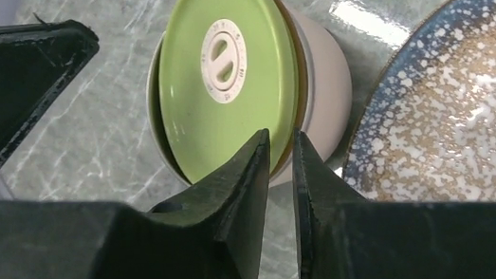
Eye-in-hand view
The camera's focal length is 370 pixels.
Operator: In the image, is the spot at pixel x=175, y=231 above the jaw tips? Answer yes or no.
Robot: No
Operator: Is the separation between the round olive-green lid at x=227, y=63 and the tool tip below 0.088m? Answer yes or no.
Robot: Yes
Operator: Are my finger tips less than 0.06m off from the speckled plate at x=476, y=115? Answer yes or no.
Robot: No
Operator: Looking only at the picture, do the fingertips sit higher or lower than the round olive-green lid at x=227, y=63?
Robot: Lower
